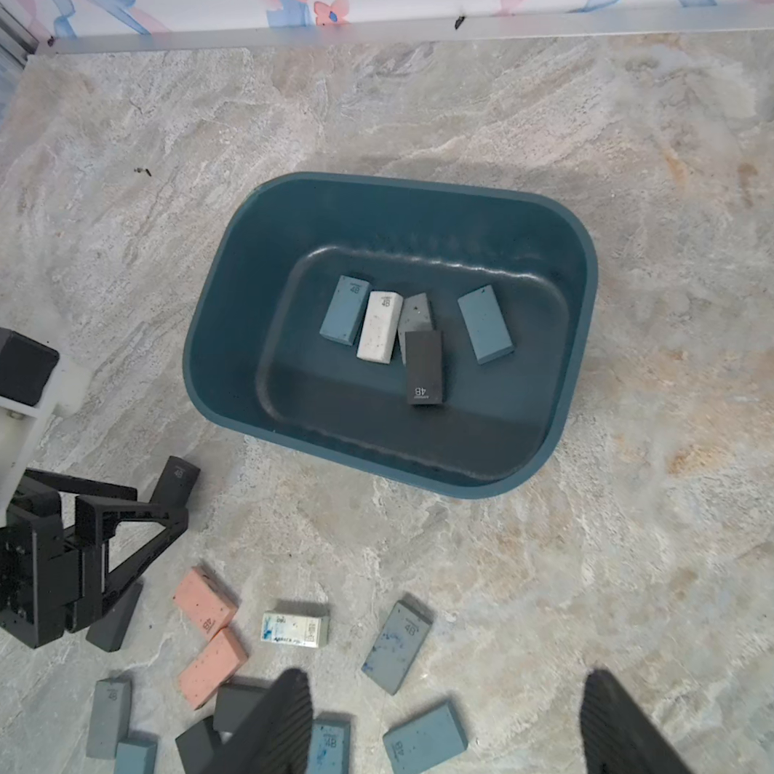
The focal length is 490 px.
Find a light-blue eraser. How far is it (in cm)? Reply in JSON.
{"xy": [352, 289], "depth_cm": 35.3}
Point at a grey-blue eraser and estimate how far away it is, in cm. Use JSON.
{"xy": [478, 304], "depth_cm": 32.6}
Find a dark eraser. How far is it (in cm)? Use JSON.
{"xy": [425, 340], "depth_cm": 31.6}
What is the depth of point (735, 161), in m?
0.317
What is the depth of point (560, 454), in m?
0.304
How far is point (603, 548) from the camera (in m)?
0.286
